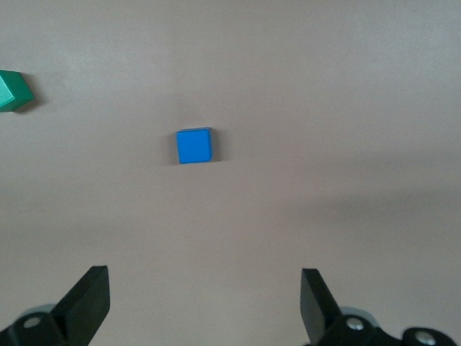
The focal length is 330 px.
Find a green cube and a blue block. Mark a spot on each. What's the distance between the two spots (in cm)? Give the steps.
Green cube: pixel (2, 91), depth ≈ 48.4 cm
Blue block: pixel (194, 145), depth ≈ 49.9 cm
Difference in the image plane ≈ 29.5 cm
Depth difference = 49.9 - 48.4 = 1.5 cm
Distance = √(difference in the image plane² + depth difference²) = √(29.5² + 1.5²) = 29.5 cm
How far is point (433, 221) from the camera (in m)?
0.569
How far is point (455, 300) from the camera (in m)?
0.596
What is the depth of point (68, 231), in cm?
58.4
